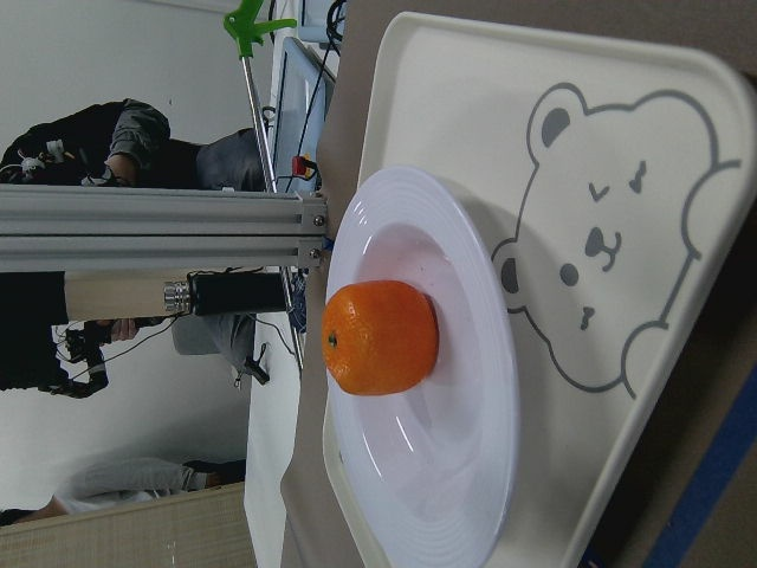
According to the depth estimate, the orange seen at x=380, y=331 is 29.9 centimeters from the camera.
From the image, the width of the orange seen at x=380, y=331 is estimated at 6.8 centimeters.
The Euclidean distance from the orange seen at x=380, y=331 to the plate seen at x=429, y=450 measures 8.7 centimeters.
